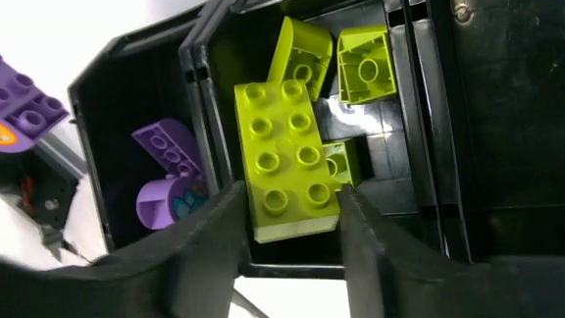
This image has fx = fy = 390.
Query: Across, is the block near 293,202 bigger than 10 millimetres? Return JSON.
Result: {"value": true}
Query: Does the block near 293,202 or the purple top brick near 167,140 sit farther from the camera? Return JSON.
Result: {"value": "purple top brick"}
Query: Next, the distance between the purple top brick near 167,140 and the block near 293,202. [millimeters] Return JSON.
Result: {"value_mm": 195}
